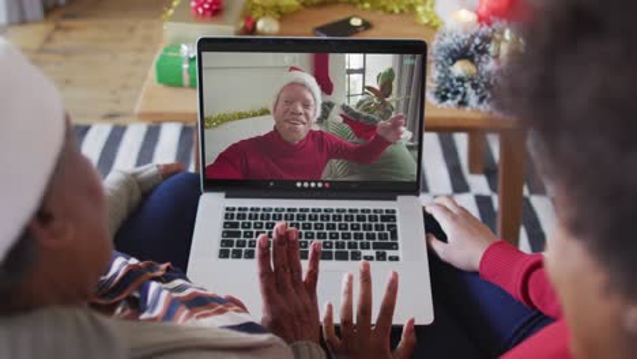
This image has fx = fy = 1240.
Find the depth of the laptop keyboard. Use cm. 192 cm.
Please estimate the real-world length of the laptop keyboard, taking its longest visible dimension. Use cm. 27 cm.
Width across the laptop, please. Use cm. 36 cm.
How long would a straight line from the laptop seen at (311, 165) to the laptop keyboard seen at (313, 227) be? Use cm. 10 cm.
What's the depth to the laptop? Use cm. 195 cm.
